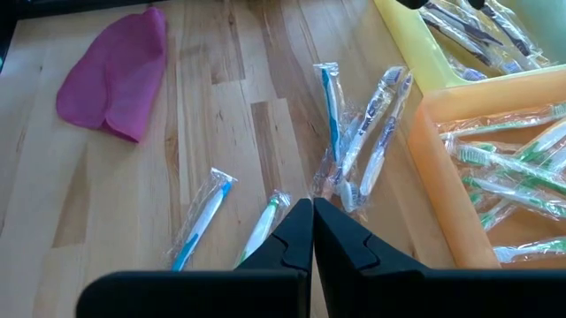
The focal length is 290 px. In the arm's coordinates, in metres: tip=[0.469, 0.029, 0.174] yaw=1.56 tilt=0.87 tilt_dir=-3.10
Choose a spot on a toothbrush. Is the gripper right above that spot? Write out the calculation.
Toothbrush: pixel (378, 154)
Spot straight below the gripper: (312, 271)
Error right in the image ≈ 0.072 m
Error up in the image ≈ 0.113 m
Image right, in the arm's axes = (cos(yaw), sin(yaw)) = (cos(1.56), sin(1.56)) = (0.011, 1.000)
Image up, in the arm's axes = (-sin(yaw), cos(yaw)) = (-1.000, 0.011)
Move = error right · image right + error up · image up = 0.072 · (0.011, 1.000) + 0.113 · (-1.000, 0.011) = (-0.112, 0.073) m
New position = tip + move = (0.469, 0.029) + (-0.112, 0.073) = (0.357, 0.102) m
Distance to move = √((-0.112)² + 0.073²) = 0.134 m
Lined up (within 0.02 m)? 0.134 ≥ 0.02, so no
